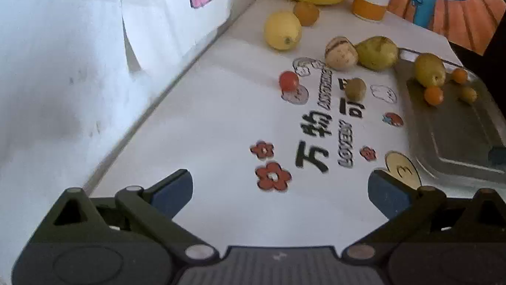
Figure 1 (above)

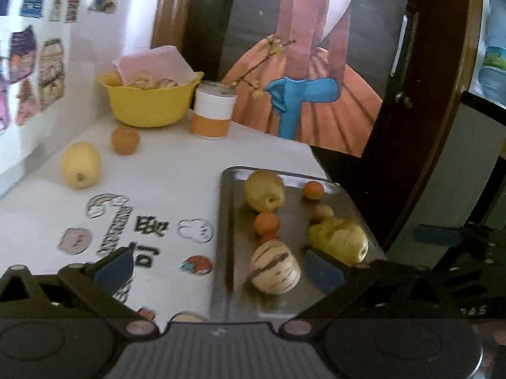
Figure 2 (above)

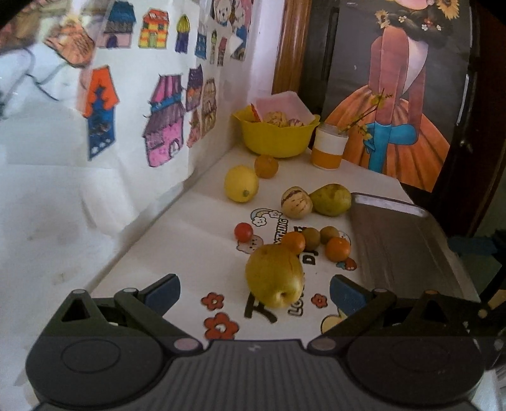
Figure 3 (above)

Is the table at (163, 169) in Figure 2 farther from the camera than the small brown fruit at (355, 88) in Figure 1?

Yes.

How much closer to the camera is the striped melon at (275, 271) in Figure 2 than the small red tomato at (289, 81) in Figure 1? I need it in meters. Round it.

0.10

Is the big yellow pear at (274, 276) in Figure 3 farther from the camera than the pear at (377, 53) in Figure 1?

No.

